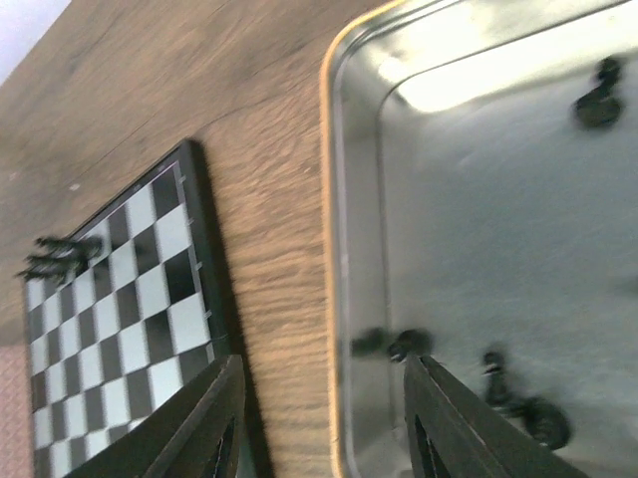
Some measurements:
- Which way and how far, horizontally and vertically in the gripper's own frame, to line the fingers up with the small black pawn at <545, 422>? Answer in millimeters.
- right 81 mm and down 48 mm
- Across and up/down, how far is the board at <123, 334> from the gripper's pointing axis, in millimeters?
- left 149 mm and down 115 mm
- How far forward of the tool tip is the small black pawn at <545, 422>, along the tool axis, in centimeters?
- roughly 2.7 cm
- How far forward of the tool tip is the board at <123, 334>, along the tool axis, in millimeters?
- roughly 158 mm
